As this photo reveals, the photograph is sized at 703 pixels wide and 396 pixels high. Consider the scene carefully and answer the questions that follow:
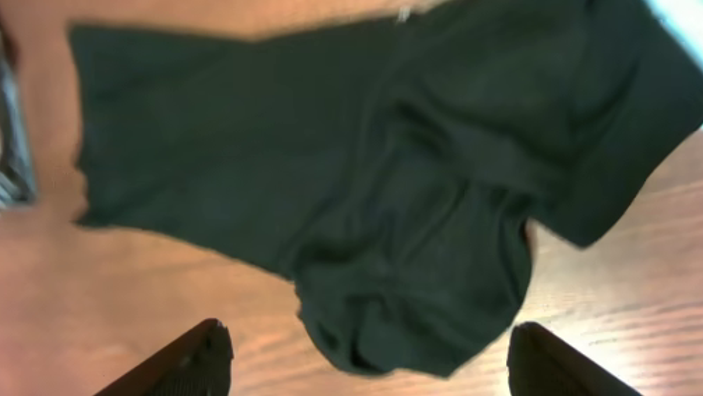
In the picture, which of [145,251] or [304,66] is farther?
[145,251]

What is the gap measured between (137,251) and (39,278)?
21.3cm

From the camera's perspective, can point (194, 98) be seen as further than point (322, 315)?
Yes

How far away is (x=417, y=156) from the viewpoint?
381mm

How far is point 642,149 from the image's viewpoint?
30.7cm

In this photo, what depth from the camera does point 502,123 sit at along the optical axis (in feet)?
1.112

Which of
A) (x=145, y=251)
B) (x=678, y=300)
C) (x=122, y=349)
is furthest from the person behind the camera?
(x=122, y=349)

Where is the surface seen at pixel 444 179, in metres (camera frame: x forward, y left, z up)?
(0.375, -0.078, 0.016)

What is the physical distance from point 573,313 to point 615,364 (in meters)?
0.048

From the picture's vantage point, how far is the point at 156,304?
55.6cm

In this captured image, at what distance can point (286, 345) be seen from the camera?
1.574 ft

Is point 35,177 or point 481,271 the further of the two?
point 35,177

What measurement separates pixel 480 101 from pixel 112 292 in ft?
1.678

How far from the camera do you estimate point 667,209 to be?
1.015 feet

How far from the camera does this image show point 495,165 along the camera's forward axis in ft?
1.124

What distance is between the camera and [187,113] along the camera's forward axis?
1.591 ft

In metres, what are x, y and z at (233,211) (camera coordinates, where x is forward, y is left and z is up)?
(0.478, 0.122, -0.013)

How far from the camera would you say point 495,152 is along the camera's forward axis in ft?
1.116

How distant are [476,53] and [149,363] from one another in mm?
325

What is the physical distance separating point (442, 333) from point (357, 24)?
27.9 cm

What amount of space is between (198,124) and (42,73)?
0.877 feet

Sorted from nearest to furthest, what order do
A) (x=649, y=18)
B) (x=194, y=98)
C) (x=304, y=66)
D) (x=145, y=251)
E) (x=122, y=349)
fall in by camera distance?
(x=649, y=18) < (x=304, y=66) < (x=194, y=98) < (x=145, y=251) < (x=122, y=349)

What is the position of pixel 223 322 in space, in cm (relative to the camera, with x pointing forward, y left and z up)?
(51.3, 14.1, -13.8)
